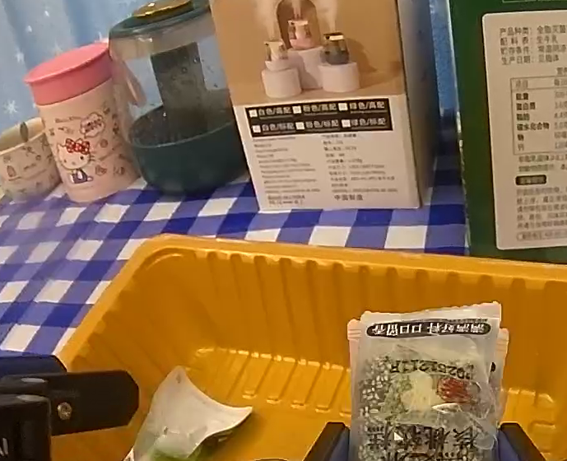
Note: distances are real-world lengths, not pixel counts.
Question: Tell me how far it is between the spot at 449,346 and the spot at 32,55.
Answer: About 113.1 cm apart.

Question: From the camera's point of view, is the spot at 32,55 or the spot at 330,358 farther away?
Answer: The spot at 32,55 is farther.

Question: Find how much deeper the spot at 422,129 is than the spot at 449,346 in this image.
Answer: 30.4 cm.

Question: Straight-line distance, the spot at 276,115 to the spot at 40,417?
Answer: Roughly 34.5 cm in a straight line.

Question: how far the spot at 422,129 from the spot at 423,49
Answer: My estimate is 6.1 cm.

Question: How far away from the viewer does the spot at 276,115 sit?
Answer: It's about 45.4 cm away.

